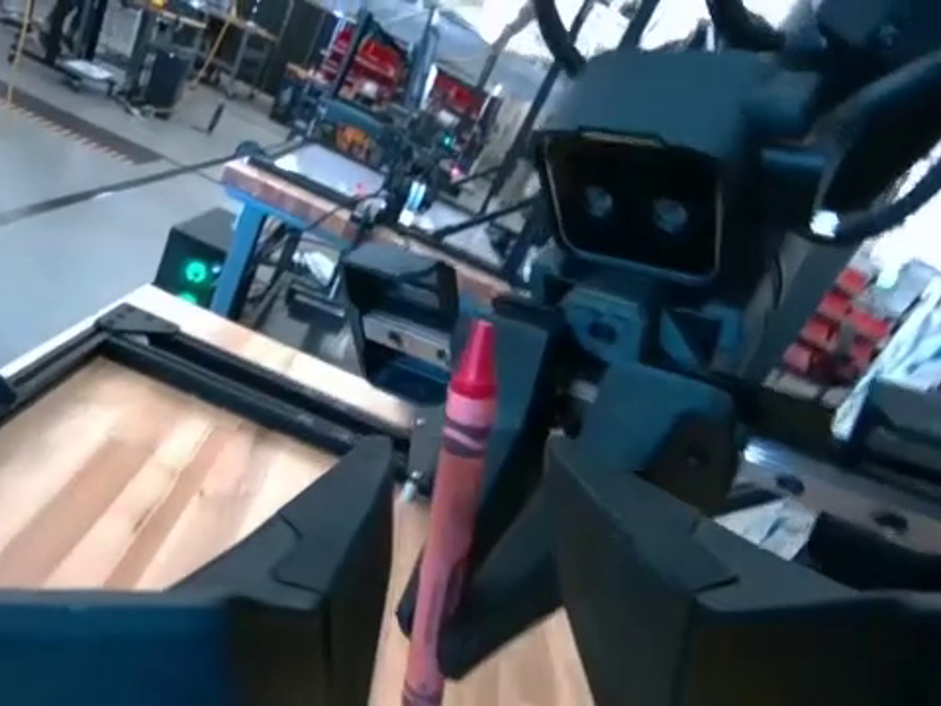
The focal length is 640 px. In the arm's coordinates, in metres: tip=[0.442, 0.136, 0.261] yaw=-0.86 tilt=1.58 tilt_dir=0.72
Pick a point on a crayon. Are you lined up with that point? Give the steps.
Crayon: at (463, 444)
Where the gripper would land if lowered vertically: (474, 472)
Error right in the picture: about -0.003 m
Error up in the picture: about 0.004 m
Picture right, in the arm's axes = (cos(yaw), sin(yaw)) = (cos(-0.86), sin(-0.86)) = (0.652, -0.758)
Picture up, in the arm's axes = (-sin(yaw), cos(yaw)) = (0.758, 0.652)
Move = error right * picture right + error up * picture up = -0.003 * (0.652, -0.758) + 0.004 * (0.758, 0.652) = (0.001, 0.005) m
New position = tip + move = (0.442, 0.136) + (0.001, 0.005) = (0.443, 0.141) m
Distance to move = sqrt(0.001^2 + 0.005^2) = 0.005 m
Lined up (within 0.02 m)? 0.005 < 0.02, so yes
